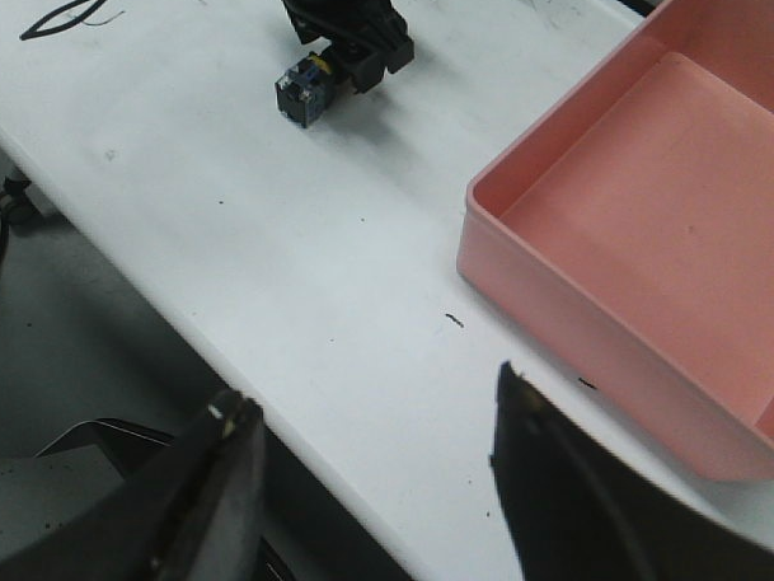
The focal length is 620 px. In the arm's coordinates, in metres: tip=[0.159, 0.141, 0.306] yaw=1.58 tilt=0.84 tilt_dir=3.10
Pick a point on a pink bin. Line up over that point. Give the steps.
Pink bin: pixel (619, 225)
Spot straight below the gripper: (349, 538)
Gap right in the image ≈ 0.202 m
Gap up in the image ≈ 0.213 m
Image right, in the arm's axes = (cos(yaw), sin(yaw)) = (cos(1.58), sin(1.58)) = (-0.009, 1.000)
Image up, in the arm's axes = (-sin(yaw), cos(yaw)) = (-1.000, -0.009)
Move = gap right × image right + gap up × image up = 0.202 × (-0.009, 1.000) + 0.213 × (-1.000, -0.009) = (-0.215, 0.200) m
New position = tip + move = (0.159, 0.141) + (-0.215, 0.200) = (-0.056, 0.341) m
Distance to move = √((-0.215)² + 0.200²) = 0.294 m
Already lined up (within 0.02 m)? 0.294 ≥ 0.02, so no
